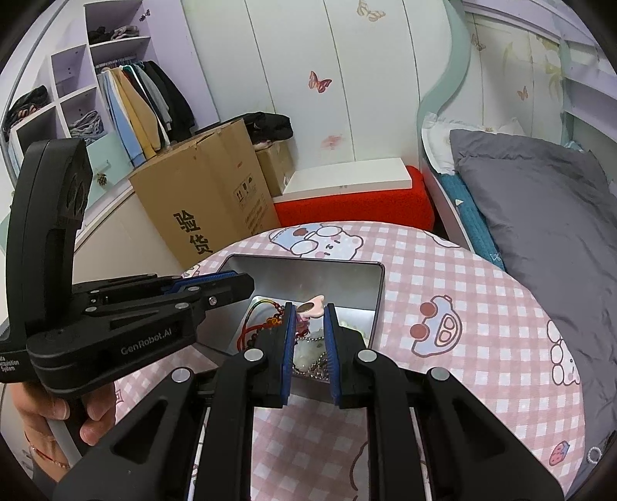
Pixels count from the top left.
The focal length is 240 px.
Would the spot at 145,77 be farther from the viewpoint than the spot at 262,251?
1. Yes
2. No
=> 1
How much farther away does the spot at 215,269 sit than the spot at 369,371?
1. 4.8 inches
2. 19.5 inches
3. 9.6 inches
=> 3
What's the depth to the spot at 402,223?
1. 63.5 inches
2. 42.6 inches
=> 2
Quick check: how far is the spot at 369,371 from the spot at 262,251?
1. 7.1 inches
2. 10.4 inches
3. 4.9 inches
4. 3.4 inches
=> 2
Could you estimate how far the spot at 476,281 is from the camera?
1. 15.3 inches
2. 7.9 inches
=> 2
